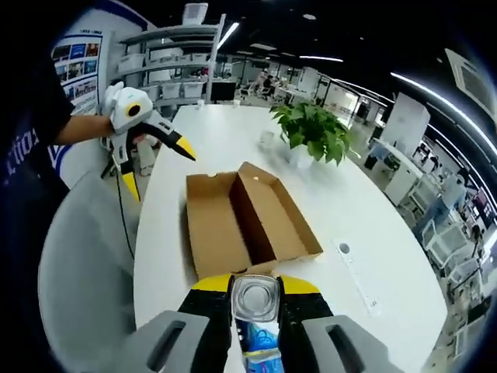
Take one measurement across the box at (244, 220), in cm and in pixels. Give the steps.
Actual span ≈ 31.7 cm
Endpoints: (189, 233), (297, 208)
Span in the image = √((297 - 189)² + (233 - 208)²) = 111 px
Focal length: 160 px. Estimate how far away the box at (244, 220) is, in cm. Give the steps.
Depth = focal length · actual span / span in the image = 160 · 31.7 / 111 = 45.7 cm
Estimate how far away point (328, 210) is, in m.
0.572
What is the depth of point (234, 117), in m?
1.156
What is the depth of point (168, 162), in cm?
60.0
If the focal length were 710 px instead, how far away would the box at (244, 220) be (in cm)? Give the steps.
Depth = focal length · actual span / span in the image = 710 · 31.7 / 111 = 202.8 cm
